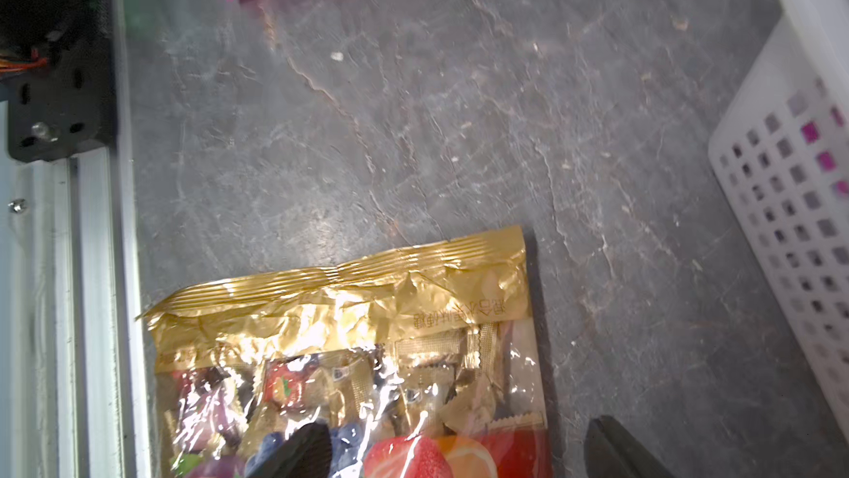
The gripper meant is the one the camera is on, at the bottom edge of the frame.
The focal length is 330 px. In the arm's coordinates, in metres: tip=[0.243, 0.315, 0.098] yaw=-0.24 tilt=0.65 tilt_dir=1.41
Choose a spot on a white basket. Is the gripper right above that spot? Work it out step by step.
White basket: at (820, 140)
Going straight down, the gripper lands at: (467, 397)
Offset right in the picture: about 0.123 m
Offset up in the picture: about 0.092 m
Picture right, in the arm's axes = (cos(yaw), sin(yaw)) = (cos(-0.24), sin(-0.24)) = (0.971, -0.238)
Picture up, in the arm's axes = (-sin(yaw), cos(yaw)) = (0.238, 0.971)
Move = offset right * picture right + offset up * picture up = 0.123 * (0.971, -0.238) + 0.092 * (0.238, 0.971) = (0.141, 0.060) m
Goal = tip + move = (0.243, 0.315) + (0.141, 0.060) = (0.384, 0.375) m
Distance to move = sqrt(0.141^2 + 0.060^2) = 0.153 m
Lined up (within 0.02 m)? 0.153 >= 0.02, so no
